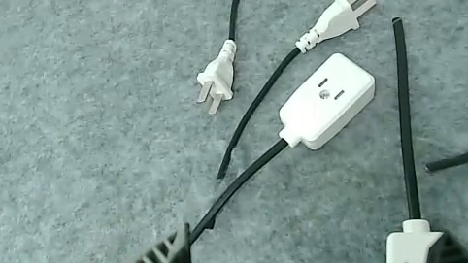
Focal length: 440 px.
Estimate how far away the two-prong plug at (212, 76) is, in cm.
28.9
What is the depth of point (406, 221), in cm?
21.3
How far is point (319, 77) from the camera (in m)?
0.248
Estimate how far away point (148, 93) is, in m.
0.306
